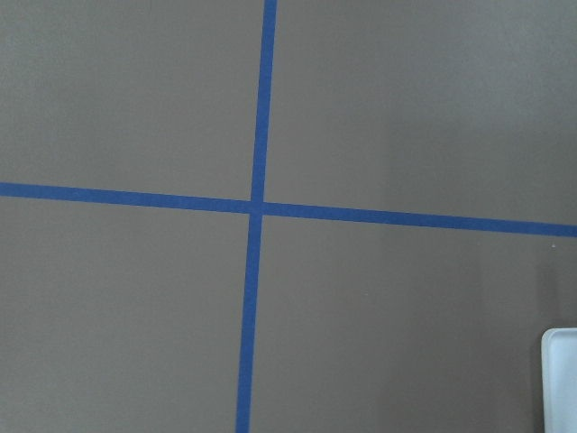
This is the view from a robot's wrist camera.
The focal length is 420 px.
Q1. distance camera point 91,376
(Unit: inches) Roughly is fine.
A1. 12 in

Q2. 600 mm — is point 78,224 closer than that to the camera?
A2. Yes

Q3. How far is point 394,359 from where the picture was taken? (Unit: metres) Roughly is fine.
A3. 0.32 m

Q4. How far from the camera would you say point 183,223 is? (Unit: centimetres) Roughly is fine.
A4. 32 cm

